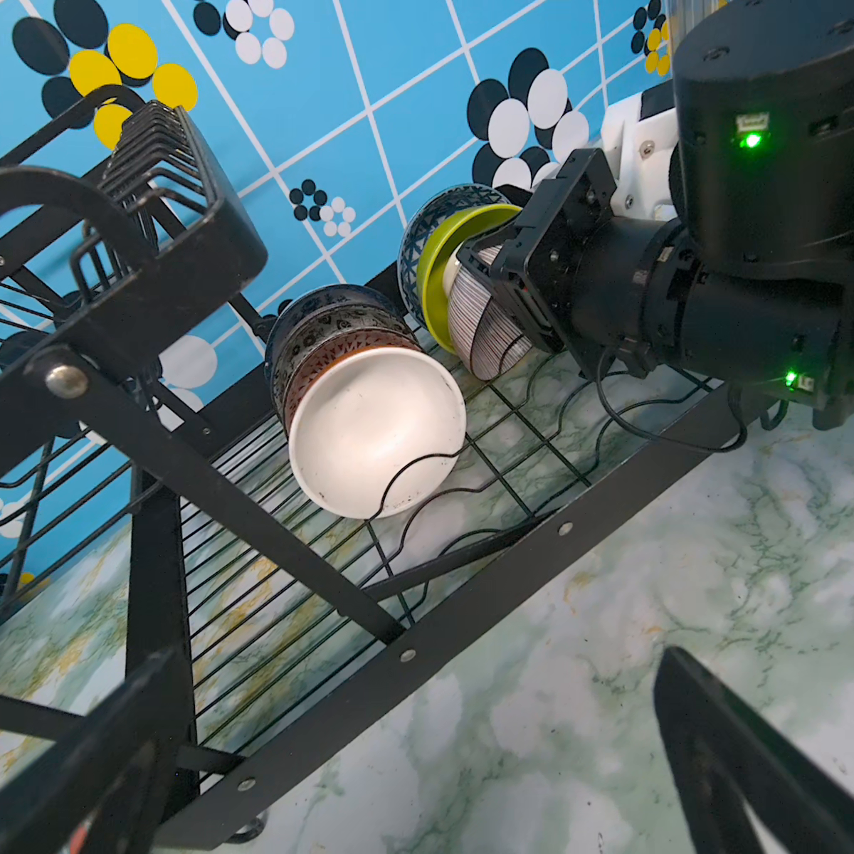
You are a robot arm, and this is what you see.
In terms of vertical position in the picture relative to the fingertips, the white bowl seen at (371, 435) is further up.
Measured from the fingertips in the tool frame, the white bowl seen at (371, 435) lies 29 mm left, 92 mm down and 244 mm forward.
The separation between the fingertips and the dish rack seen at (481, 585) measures 142 mm.
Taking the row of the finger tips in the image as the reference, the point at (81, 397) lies above it.
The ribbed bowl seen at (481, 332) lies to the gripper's right.
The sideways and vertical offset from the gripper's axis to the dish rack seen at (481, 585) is 34 mm right and 88 mm down.
